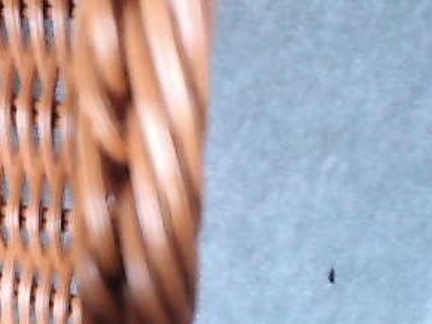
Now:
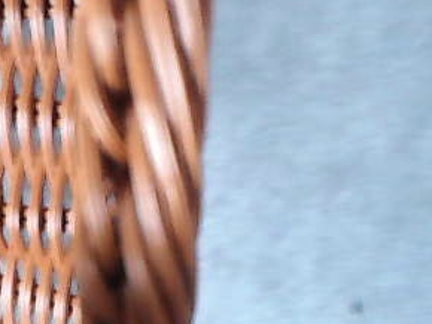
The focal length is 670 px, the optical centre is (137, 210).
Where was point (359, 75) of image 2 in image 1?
[357, 37]
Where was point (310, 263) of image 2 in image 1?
[288, 230]
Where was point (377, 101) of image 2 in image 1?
[373, 66]
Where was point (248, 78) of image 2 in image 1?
[240, 31]
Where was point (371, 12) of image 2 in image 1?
out of view
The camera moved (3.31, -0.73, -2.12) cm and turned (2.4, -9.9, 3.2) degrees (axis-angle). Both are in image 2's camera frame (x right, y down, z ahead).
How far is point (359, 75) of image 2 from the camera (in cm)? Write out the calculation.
Same point in image 1: (357, 37)
Lens distortion: small
With the camera's turn undone = (357, 37) rotated by (-2.4, 9.9, -3.2) degrees = (481, 39)
Shift in x = 481 − 359 = 122 px
Pixels from centre = 481 − 137 = 344 px
Depth = (focal length × move right − pixels from centre × move ahead) ÷ shift = (670 × 3.31 − 344 × (-2.12)) ÷ 122 = (2217.7 − (-729.28)) ÷ 122 = 2946.98 ÷ 122 = 24.2 cm
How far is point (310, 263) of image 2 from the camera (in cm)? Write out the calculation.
Same point in image 1: (288, 230)
Lens distortion: small
With the camera's turn undone = (288, 230) rotated by (-2.4, 9.9, -3.2) degrees = (418, 248)
Shift in x = 418 − 310 = 108 px
Pixels from centre = 418 − 137 = 281 px
Depth = (focal length × move right − pixels from centre × move ahead) ÷ shift = (670 × 3.31 − 281 × (-2.12)) ÷ 108 = (2217.7 − (-595.72)) ÷ 108 = 2813.42 ÷ 108 = 26.1 cm
